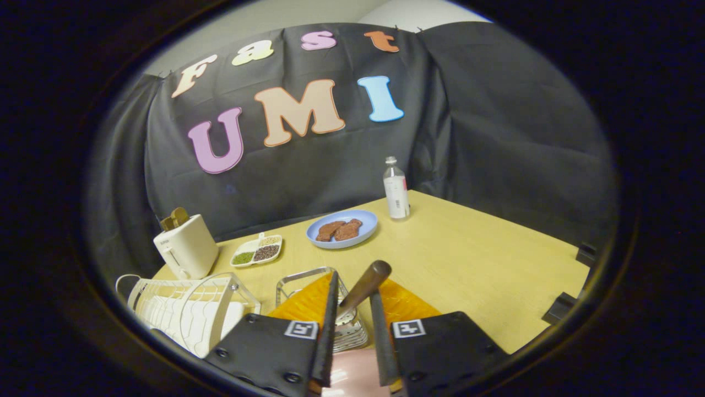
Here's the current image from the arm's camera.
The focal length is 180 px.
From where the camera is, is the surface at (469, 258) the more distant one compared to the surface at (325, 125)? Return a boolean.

False

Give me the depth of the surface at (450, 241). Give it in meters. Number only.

0.360

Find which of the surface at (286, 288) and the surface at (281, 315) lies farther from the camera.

surface at (286, 288)

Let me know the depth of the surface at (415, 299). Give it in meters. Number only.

0.095

